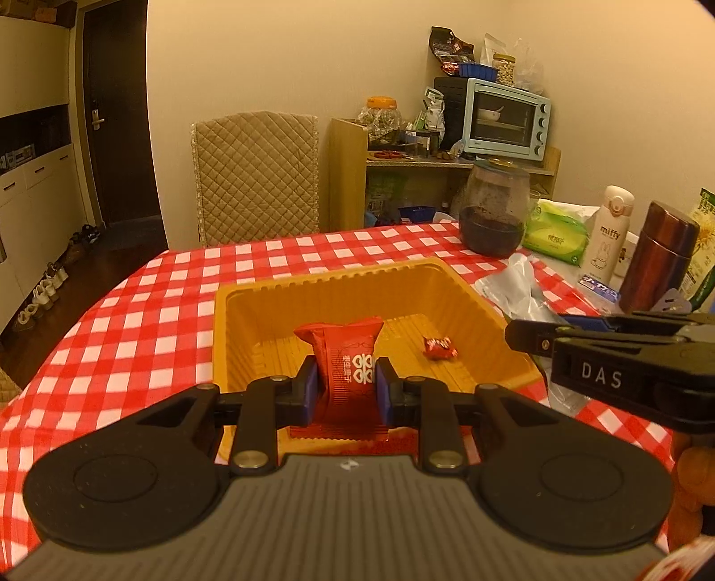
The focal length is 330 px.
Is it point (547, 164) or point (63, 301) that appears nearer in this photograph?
point (547, 164)

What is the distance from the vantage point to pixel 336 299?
37.5cm

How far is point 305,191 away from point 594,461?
114.3cm

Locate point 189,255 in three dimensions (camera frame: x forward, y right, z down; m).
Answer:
(0.529, -0.274, -0.046)

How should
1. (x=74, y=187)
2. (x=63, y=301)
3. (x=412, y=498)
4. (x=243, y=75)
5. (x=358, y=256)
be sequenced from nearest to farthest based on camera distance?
(x=412, y=498) < (x=358, y=256) < (x=243, y=75) < (x=63, y=301) < (x=74, y=187)

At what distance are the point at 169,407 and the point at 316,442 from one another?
0.131 meters

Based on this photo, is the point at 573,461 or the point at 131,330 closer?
the point at 573,461

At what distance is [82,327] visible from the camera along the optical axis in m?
0.351

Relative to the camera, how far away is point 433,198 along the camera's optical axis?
1.488 m

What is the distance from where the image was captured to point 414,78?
47.38 inches

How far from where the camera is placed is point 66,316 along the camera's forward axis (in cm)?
145.2

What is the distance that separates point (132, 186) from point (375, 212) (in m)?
2.324

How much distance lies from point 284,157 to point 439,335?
2.893 feet

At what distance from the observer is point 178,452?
5.7 centimetres

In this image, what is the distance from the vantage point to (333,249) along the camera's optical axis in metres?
0.562

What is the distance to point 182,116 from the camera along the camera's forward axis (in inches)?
41.09

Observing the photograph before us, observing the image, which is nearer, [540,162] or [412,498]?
[412,498]

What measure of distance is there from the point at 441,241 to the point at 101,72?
309.1cm

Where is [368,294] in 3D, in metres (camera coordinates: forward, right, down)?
(0.386, 0.023, 0.014)

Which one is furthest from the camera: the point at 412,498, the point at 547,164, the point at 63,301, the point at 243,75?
the point at 63,301

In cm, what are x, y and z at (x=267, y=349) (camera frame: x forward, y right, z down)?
(35.5, -8.9, 7.4)

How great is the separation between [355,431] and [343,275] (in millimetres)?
246

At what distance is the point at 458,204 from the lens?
137.4 cm
